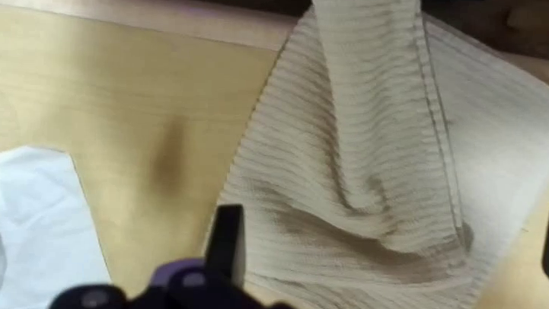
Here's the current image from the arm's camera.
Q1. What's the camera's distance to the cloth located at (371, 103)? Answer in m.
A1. 0.339 m

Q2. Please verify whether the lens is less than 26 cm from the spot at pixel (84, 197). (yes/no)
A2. no

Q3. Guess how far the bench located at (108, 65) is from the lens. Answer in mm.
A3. 394 mm

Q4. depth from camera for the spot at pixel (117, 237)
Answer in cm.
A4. 40.1 cm

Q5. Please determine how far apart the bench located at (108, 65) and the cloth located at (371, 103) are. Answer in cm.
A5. 18.5 cm

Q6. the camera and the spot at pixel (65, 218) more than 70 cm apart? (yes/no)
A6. no

